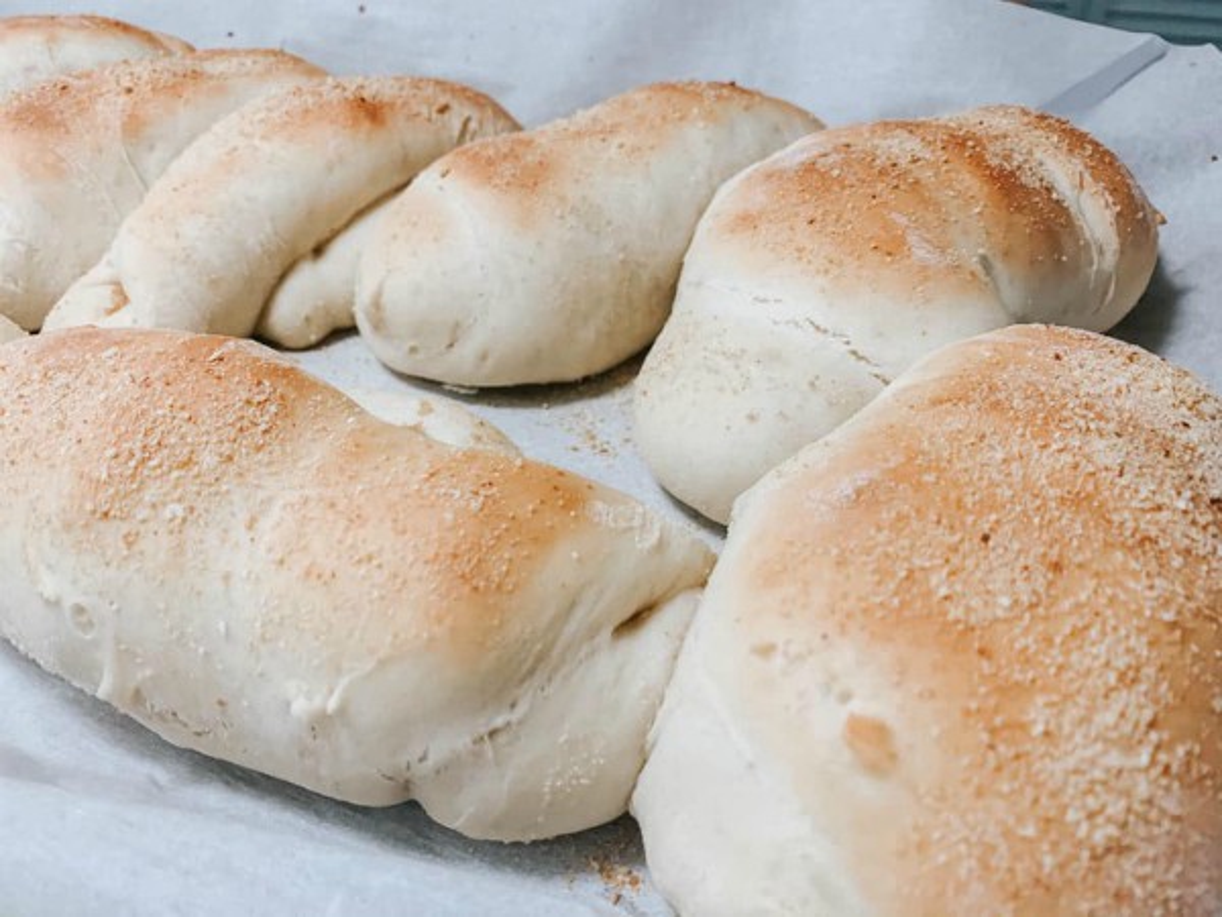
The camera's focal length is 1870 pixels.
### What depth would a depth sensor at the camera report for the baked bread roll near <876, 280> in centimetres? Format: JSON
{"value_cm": 35.2}

